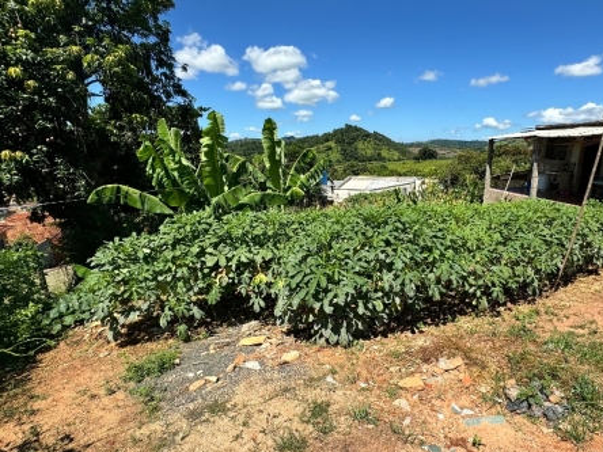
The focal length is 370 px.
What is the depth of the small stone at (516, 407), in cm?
293.5
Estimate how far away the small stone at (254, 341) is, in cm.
402.0
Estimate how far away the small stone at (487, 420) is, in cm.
282.4
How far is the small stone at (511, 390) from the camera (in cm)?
306.7
